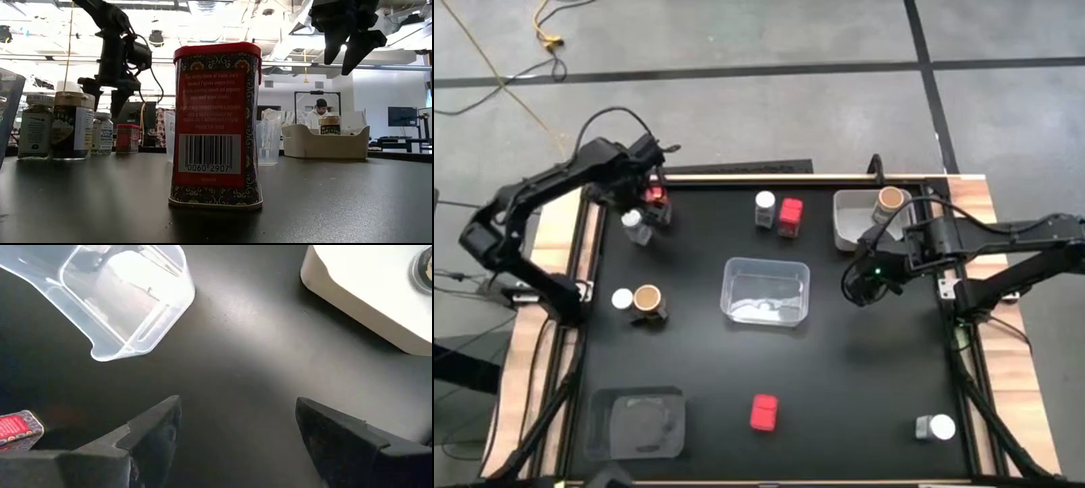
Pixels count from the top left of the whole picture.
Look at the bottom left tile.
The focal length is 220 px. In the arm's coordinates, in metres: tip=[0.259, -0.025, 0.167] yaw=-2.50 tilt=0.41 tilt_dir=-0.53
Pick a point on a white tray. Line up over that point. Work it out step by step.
White tray: pixel (378, 291)
Going straight down, the gripper lands at: (247, 385)
Error right in the image: about 0.154 m
Error up in the image: about 0.113 m
Image right, in the arm's axes = (cos(yaw), sin(yaw)) = (cos(-2.50), sin(-2.50)) = (-0.801, -0.598)
Image up, in the arm's axes = (-sin(yaw), cos(yaw)) = (0.598, -0.801)
Move = error right * image right + error up * image up = 0.154 * (-0.801, -0.598) + 0.113 * (0.598, -0.801) = (-0.056, -0.183) m
New position = tip + move = (0.259, -0.025) + (-0.056, -0.183) = (0.203, -0.208) m
Distance to move = sqrt((-0.056)^2 + (-0.183)^2) = 0.191 m
Lined up to begin with (within 0.02 m)? 0.191 >= 0.02, so no
